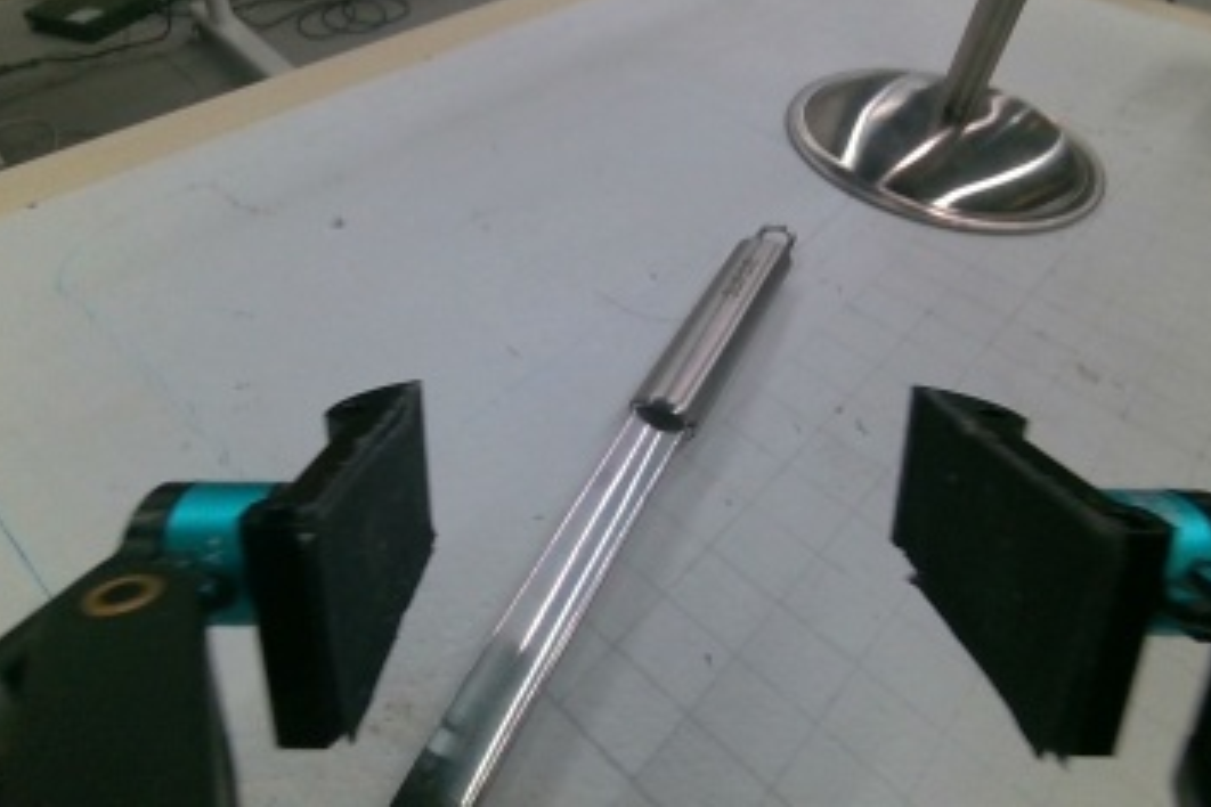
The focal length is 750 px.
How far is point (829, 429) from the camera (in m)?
0.236
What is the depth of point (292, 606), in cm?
7.1
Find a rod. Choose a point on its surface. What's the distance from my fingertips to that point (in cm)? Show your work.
Where the fingertips would meet: at (655, 445), depth: about 11.4 cm
Rod: at (620, 483), depth: about 21.8 cm
Forward = object depth - fingertip depth = 21.8 - 11.4 = 10.4 cm
Right of the fingertips: about -0.1 cm
Down from the fingertips: about 1.8 cm
Total distance = sqrt(forward^2 + right^2 + down^2) = sqrt(10.4^2 + (-0.1)^2 + 1.8^2) = 10.6 cm
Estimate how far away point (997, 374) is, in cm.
25.6
